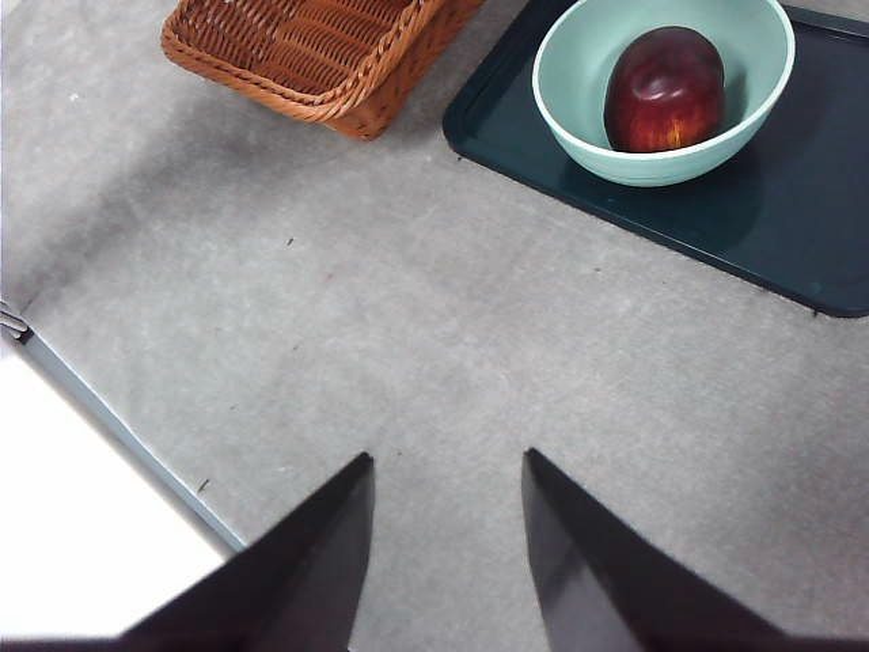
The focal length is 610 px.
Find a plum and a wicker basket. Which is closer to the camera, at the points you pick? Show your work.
Plum: pixel (666, 91), depth ≈ 29.1 cm
Wicker basket: pixel (327, 55), depth ≈ 44.7 cm
Compare the depths: 29.1 < 44.7
Answer: plum
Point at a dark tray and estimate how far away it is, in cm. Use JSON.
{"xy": [766, 224], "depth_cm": 30.7}
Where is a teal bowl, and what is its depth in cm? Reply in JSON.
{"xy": [577, 75], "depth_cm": 34.5}
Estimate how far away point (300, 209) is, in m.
0.408
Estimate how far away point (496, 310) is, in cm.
33.5
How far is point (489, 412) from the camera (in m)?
0.314
